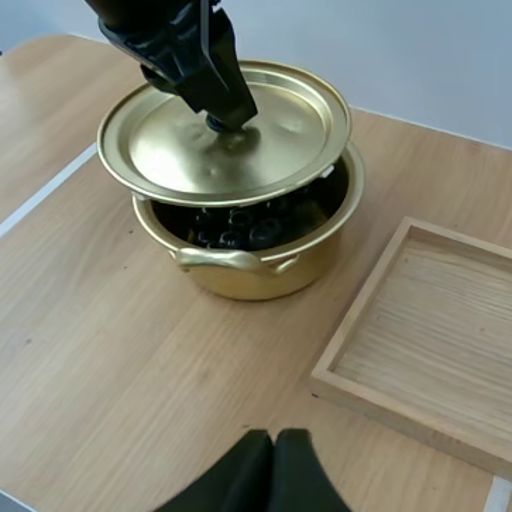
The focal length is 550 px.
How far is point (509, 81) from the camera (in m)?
0.468
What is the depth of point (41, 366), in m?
0.384
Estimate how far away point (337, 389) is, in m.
0.347
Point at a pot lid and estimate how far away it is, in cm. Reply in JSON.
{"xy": [160, 150], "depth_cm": 35.7}
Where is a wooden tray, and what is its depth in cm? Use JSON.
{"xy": [505, 358], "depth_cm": 36.9}
